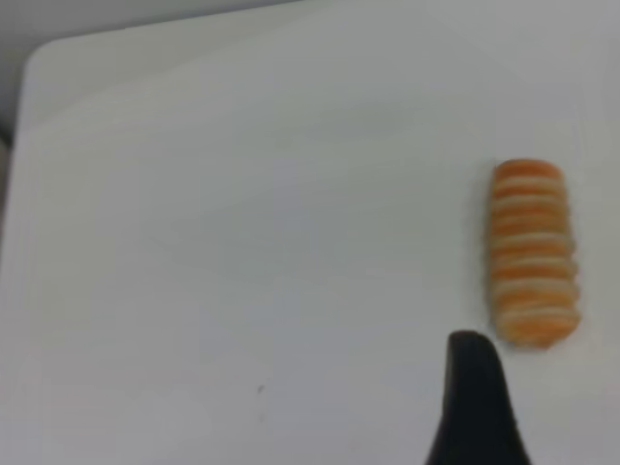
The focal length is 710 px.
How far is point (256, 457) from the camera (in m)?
0.501
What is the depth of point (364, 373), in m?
0.520
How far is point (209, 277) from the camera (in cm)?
56.5
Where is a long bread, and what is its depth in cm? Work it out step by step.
Pixel: (533, 253)
Endpoints: (526, 158), (535, 347)
Size in the image = √((535 − 526)² + (347 − 158)²) = 189 px
Real size ≈ 14.7 cm
Depth = focal length × real size / size in the image = 710 × 14.7 / 189 = 55.2 cm
